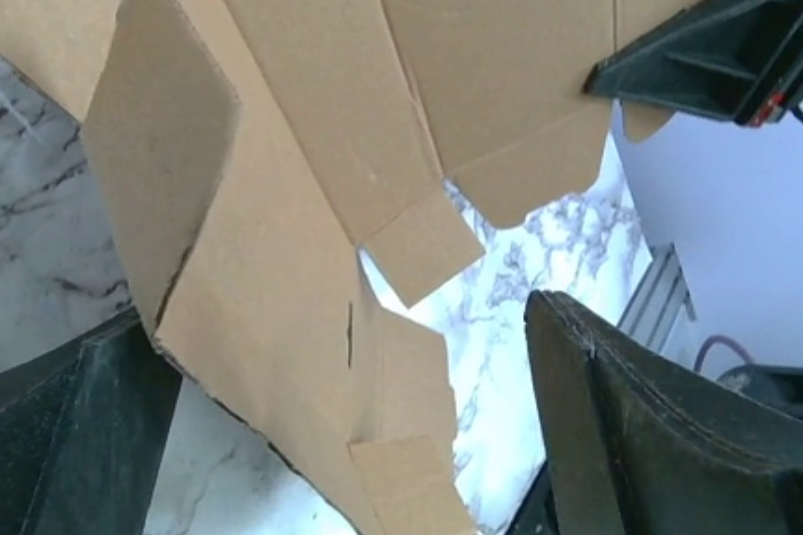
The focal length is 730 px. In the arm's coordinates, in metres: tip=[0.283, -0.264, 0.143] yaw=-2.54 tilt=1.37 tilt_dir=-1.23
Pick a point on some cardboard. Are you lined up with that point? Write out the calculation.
Cardboard: pixel (356, 10)
Spot straight below the gripper: (33, 372)
Gap right in the picture ≈ 0.047 m
Gap up in the picture ≈ 0.119 m
Picture right, in the arm's axes = (cos(yaw), sin(yaw)) = (cos(-2.54), sin(-2.54)) = (-0.824, -0.566)
Picture up, in the arm's axes = (-sin(yaw), cos(yaw)) = (0.566, -0.824)
Move = gap right · picture right + gap up · picture up = 0.047 · (-0.824, -0.566) + 0.119 · (0.566, -0.824) = (0.029, -0.125) m
New position = tip + move = (0.283, -0.264) + (0.029, -0.125) = (0.312, -0.389) m
Distance to move = √(0.029² + (-0.125)²) = 0.128 m
Lined up (within 0.02 m)? 0.128 ≥ 0.02, so no
